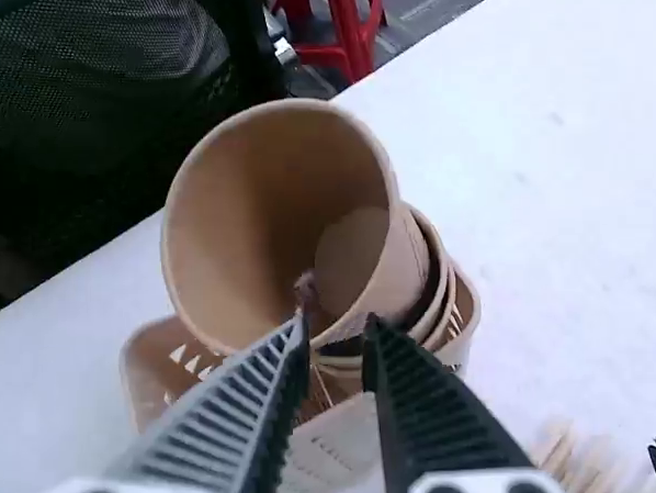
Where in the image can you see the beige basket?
[167,367]

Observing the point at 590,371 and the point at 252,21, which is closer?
the point at 590,371

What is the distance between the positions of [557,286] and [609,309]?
3.3 cm

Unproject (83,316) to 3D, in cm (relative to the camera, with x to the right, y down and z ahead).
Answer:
(-20.4, 5.9, 42.0)

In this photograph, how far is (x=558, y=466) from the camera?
286mm

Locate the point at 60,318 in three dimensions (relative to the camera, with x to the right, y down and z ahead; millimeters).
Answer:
(-225, 61, 423)

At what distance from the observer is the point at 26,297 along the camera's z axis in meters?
0.441

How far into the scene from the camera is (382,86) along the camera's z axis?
0.462m

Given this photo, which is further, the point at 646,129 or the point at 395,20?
the point at 395,20

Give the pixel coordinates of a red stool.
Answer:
(337, 23)

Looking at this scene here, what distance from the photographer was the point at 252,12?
1.707ft

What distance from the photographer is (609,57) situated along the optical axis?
42.3 centimetres

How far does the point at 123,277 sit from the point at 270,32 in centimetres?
32.4

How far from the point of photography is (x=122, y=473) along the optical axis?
0.266 feet

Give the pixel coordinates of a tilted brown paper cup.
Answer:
[283,231]

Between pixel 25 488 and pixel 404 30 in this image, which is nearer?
pixel 25 488

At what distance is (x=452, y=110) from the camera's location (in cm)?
43.0

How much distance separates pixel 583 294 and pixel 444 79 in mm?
230

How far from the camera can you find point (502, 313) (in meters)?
0.334

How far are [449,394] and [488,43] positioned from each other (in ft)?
1.441
